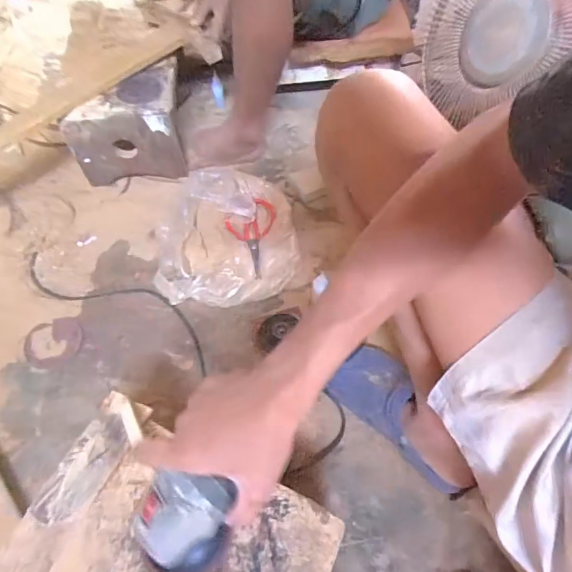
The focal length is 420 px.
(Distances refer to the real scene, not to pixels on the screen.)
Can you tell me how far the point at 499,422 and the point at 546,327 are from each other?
9.5 centimetres

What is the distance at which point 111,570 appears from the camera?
1.461 feet

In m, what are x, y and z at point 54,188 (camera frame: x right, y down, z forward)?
(-0.512, -0.216, 0.934)

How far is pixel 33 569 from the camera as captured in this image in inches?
17.15

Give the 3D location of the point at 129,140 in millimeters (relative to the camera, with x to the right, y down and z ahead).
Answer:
(-318, -296, 860)

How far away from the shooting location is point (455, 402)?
429mm

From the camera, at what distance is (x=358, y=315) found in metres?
0.33

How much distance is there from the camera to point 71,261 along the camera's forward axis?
0.84 metres

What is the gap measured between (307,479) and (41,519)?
0.36 metres

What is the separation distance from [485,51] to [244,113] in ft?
1.86

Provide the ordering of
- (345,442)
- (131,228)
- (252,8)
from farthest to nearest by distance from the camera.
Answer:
(131,228) > (252,8) > (345,442)

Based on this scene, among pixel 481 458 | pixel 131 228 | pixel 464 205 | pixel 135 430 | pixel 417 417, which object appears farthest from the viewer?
pixel 131 228

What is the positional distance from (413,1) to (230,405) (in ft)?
3.56

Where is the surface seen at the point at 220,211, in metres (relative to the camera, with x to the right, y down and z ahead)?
(-0.129, -0.147, 0.830)

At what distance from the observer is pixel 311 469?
0.66 metres

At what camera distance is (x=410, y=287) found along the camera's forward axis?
0.34m

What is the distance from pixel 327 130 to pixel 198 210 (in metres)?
0.42

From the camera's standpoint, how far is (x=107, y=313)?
79.7cm

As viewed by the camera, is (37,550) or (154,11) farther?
(154,11)

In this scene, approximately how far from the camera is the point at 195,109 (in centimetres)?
106.5

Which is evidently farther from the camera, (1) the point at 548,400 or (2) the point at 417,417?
(2) the point at 417,417

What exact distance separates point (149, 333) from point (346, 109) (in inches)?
20.80

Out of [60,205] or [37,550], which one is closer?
[37,550]
